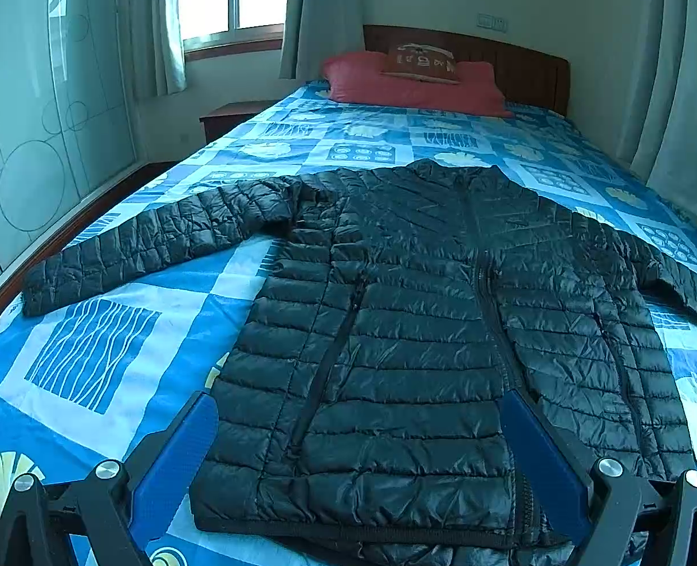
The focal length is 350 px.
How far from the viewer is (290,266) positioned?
1.363 feet

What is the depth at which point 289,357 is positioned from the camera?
31.5 cm

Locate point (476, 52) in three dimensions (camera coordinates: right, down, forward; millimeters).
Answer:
(670, -1248, 1500)

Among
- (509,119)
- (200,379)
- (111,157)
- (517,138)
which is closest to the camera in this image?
(200,379)

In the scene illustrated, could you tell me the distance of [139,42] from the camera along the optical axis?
1576mm

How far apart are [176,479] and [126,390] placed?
280 millimetres

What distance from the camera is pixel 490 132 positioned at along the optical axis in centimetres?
107.2

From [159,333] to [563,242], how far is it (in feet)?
1.95

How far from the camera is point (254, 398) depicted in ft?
0.91

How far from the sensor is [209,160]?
2.590 ft

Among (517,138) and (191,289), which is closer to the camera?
(191,289)

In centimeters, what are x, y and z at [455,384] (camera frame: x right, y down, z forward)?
(9.0, 8.6, 28.1)

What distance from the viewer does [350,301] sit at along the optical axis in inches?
14.76

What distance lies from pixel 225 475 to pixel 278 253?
1.008 ft

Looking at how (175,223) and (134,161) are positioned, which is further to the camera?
(134,161)

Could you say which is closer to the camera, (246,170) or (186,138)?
(246,170)

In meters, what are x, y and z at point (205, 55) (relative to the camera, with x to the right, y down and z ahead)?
(-0.909, -1.445, 1.750)

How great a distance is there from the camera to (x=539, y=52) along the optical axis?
1419 mm

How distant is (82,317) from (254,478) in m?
0.33

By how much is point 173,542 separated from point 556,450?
0.26 metres

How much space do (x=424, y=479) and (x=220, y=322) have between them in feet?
0.88

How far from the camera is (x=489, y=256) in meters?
0.45

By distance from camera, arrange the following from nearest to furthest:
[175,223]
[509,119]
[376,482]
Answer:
[376,482], [175,223], [509,119]
